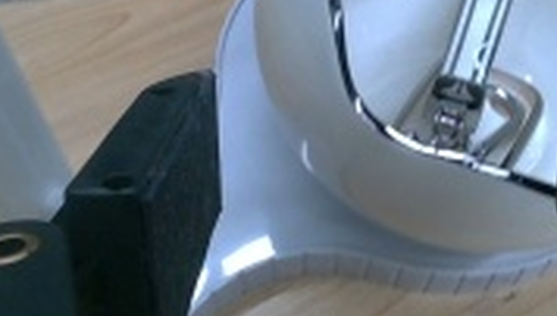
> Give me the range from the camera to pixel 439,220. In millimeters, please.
170
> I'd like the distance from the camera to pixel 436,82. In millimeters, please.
201
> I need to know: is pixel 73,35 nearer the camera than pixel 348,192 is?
No.
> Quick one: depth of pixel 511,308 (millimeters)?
226
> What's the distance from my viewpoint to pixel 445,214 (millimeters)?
167
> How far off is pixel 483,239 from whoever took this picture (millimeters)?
173
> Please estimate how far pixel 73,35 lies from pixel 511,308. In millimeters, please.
198
